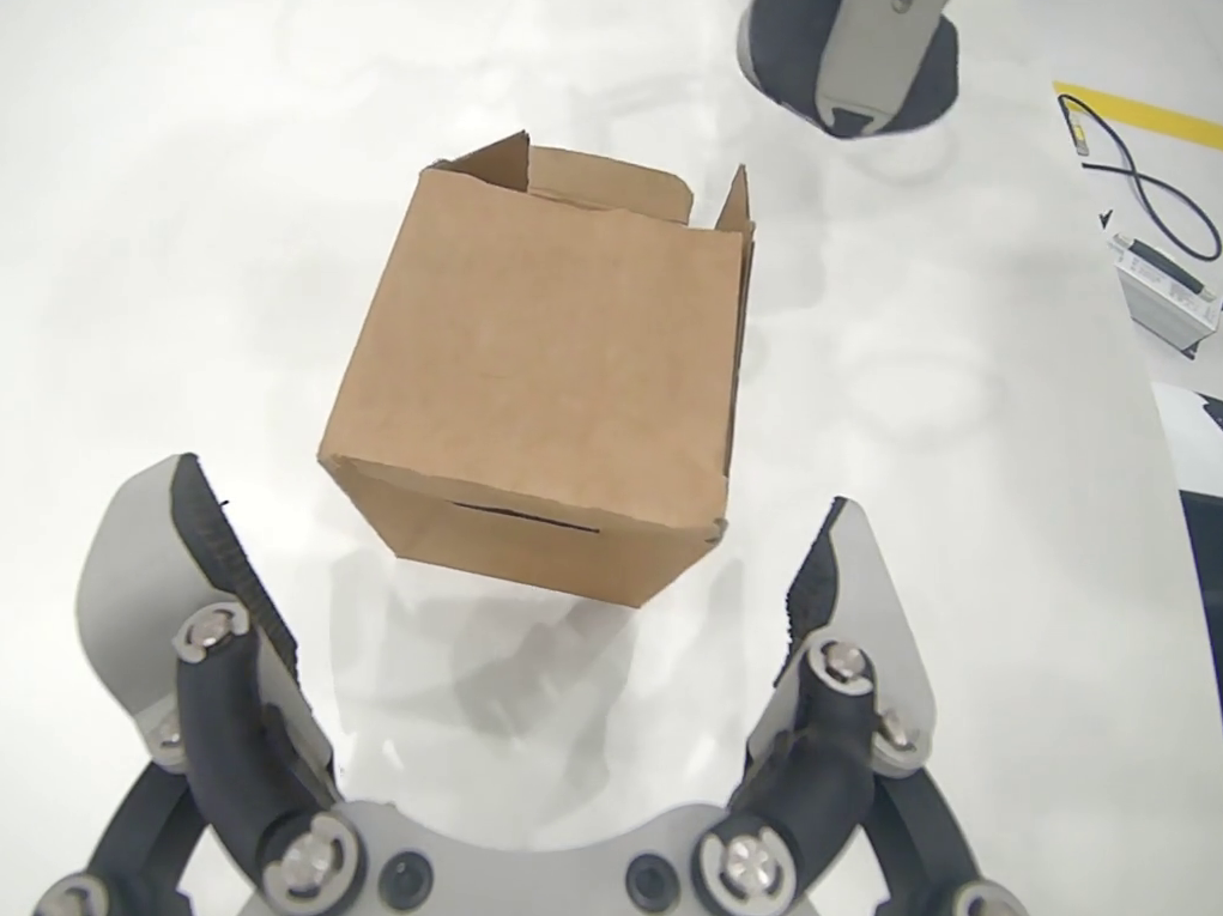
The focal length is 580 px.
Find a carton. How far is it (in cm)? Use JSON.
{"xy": [548, 376], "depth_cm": 11.6}
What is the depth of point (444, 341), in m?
0.117
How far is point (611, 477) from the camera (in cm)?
10.8
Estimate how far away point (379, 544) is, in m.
0.185
